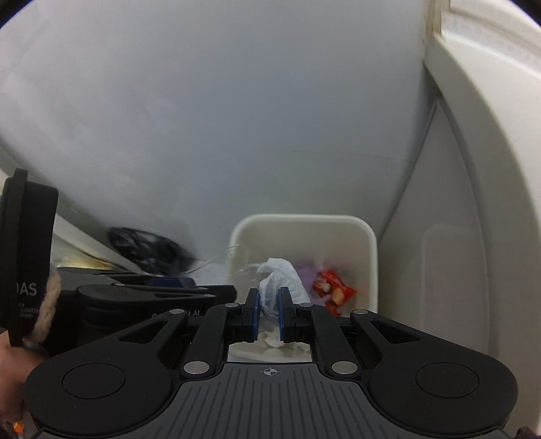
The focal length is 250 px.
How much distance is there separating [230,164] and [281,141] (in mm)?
84

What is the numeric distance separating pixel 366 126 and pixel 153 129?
0.25m

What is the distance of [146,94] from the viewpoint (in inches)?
8.64

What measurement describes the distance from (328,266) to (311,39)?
0.33m

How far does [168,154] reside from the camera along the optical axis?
0.31m

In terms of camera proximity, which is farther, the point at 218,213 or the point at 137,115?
the point at 218,213

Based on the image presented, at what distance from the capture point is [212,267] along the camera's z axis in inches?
30.17

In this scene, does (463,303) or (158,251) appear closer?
(463,303)

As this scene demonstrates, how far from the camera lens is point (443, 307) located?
0.18 m

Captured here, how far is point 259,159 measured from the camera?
302mm

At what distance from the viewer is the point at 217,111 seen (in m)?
0.24

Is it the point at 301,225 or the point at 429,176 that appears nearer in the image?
the point at 429,176

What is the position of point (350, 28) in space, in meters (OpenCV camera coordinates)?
(0.058, -0.157, 0.137)

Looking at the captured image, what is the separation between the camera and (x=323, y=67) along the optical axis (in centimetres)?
17.6

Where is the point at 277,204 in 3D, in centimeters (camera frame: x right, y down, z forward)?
(0.6, -4.8, 39.3)

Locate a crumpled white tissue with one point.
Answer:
[279,280]

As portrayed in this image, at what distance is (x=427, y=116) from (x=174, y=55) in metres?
0.24

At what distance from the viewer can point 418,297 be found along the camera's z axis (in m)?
0.24
